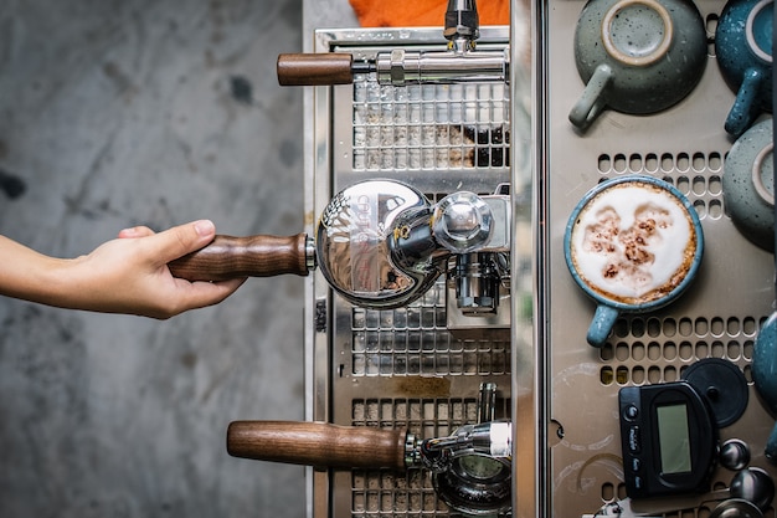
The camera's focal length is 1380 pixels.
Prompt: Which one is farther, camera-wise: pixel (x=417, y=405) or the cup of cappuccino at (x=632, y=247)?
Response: Pixel (x=417, y=405).

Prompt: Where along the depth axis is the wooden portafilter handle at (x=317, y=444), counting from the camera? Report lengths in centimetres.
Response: 103.3 cm.

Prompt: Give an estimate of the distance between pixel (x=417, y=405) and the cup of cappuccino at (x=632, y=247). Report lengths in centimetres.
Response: 33.2 cm.

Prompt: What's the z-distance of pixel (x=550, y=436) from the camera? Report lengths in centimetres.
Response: 95.3 cm.

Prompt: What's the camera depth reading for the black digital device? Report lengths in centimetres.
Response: 92.2 cm.

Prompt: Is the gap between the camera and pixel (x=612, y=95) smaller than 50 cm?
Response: No.

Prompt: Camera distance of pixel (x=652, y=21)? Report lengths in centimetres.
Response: 94.7 cm.

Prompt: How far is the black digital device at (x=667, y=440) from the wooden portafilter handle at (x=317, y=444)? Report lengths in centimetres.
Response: 26.4 cm.

